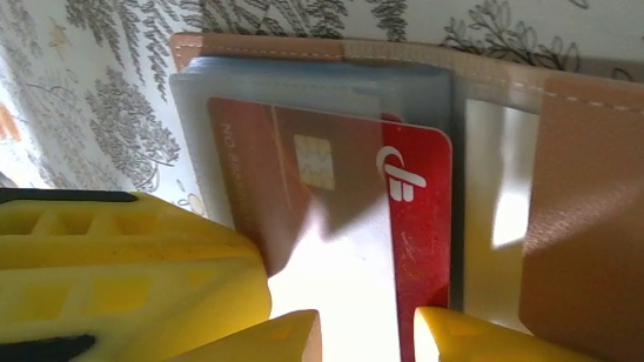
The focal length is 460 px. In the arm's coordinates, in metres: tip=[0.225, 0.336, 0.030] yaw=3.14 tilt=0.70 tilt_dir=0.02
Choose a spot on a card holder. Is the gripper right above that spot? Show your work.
Card holder: at (614, 173)
Where the gripper would land: (382, 318)
Gap right in the image: about 0.035 m
Gap up in the image: about 0.044 m
Image right, in the arm's axes = (cos(yaw), sin(yaw)) = (cos(3.14), sin(3.14)) = (-1.000, 0.002)
Image up, in the arm's axes = (-sin(yaw), cos(yaw)) = (-0.002, -1.000)
Move = gap right * image right + gap up * image up = 0.035 * (-1.000, 0.002) + 0.044 * (-0.002, -1.000) = (-0.035, -0.044) m
Goal = tip + move = (0.225, 0.336) + (-0.035, -0.044) = (0.190, 0.292) m
Length of the move = sqrt((-0.035)^2 + (-0.044)^2) = 0.056 m
Lined up (within 0.02 m)? 0.056 >= 0.02, so no
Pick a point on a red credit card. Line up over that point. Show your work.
Red credit card: at (289, 160)
Where the gripper would land: (382, 318)
Gap right in the image: about -0.020 m
Gap up in the image: about 0.032 m
Image right, in the arm's axes = (cos(yaw), sin(yaw)) = (cos(3.14), sin(3.14)) = (-1.000, 0.002)
Image up, in the arm's axes = (-sin(yaw), cos(yaw)) = (-0.002, -1.000)
Move = gap right * image right + gap up * image up = -0.020 * (-1.000, 0.002) + 0.032 * (-0.002, -1.000) = (0.020, -0.032) m
Goal = tip + move = (0.225, 0.336) + (0.020, -0.032) = (0.245, 0.304) m
Length of the move = sqrt(0.020^2 + (-0.032)^2) = 0.038 m
Lined up already (within 0.02 m)? 0.038 >= 0.02, so no
